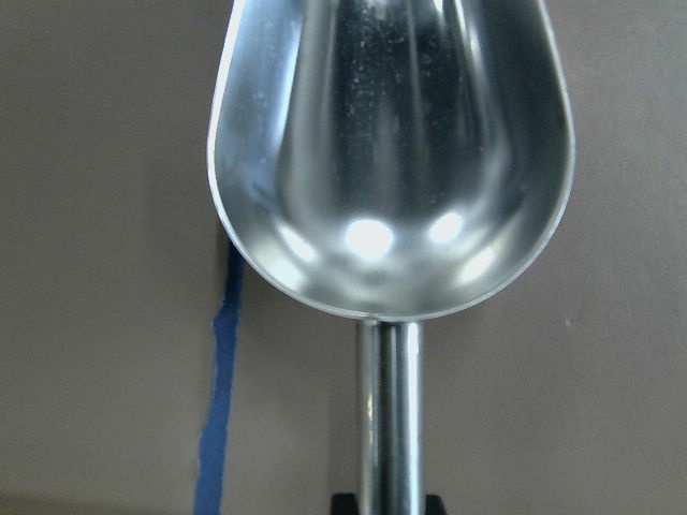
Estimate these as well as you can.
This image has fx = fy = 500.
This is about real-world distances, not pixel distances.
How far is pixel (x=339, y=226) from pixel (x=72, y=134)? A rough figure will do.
Approximately 11 centimeters
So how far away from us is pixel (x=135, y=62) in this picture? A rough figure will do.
Approximately 18 centimeters
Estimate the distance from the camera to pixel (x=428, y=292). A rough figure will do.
Approximately 13 centimeters
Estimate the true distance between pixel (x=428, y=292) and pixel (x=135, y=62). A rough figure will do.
Approximately 13 centimeters
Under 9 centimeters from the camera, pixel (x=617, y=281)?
No
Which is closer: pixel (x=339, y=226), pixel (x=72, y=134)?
Pixel (x=339, y=226)
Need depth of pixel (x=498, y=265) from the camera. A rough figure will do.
Approximately 13 centimeters
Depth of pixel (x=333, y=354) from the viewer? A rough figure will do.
Approximately 18 centimeters
